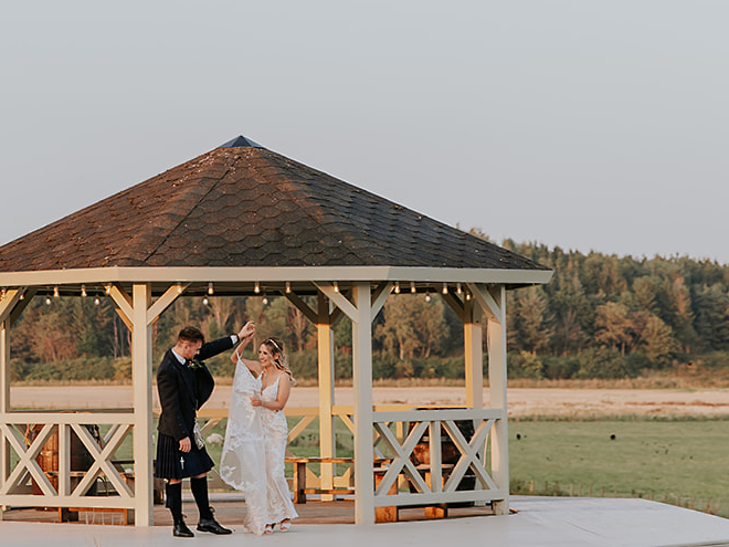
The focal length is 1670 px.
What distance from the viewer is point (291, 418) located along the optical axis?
24.5 metres

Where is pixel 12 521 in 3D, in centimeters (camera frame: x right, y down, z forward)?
(-358, 252, 1698)

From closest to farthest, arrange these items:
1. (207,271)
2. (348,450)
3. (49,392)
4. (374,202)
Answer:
(207,271), (374,202), (348,450), (49,392)

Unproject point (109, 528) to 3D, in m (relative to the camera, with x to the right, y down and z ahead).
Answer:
(-2.45, 2.45, 16.06)

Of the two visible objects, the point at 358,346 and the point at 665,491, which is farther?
the point at 665,491

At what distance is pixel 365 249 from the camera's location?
52.7 ft

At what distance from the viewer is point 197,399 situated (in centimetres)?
1552

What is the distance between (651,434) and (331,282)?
37826 millimetres

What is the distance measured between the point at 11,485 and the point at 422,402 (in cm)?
4544

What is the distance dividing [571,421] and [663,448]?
12.7 metres

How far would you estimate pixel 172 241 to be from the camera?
629 inches

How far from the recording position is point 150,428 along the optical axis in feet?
52.0

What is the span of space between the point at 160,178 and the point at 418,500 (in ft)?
15.3

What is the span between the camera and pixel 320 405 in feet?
62.9

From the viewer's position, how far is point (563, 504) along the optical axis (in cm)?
1909

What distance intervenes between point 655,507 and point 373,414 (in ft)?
13.5

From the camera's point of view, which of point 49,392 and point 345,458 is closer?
point 345,458

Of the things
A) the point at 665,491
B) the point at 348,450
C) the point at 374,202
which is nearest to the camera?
the point at 374,202

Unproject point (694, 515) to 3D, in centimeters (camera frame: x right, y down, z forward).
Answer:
(345, 253, 1789)

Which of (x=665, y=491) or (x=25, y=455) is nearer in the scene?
(x=25, y=455)

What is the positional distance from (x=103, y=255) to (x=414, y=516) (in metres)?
4.26

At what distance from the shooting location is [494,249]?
17.6m

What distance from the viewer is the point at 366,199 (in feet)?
60.0
